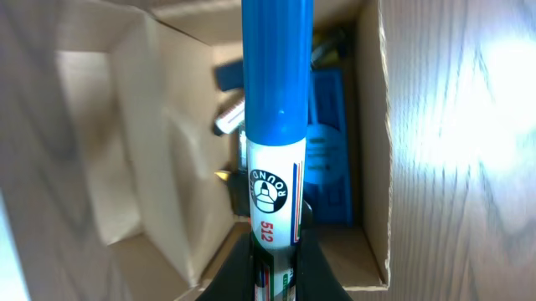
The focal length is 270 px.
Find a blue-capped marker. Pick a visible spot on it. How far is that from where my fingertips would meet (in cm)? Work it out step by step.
Where the fingertips would meet: pixel (267, 247), depth ≈ 9.5 cm
Blue-capped marker: pixel (276, 19), depth ≈ 5.6 cm
Ahead = object depth − fingertip depth = 5.6 − 9.5 = -3.9 cm
Right of the fingertips ≈ 0.2 cm
Down from the fingertips ≈ -6.1 cm
Total distance = √(ahead² + right² + down²) = √((-3.9)² + 0.2² + (-6.1)²) = 7.2 cm
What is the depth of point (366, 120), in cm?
21.1
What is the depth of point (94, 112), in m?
0.263
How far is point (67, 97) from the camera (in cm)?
25.1
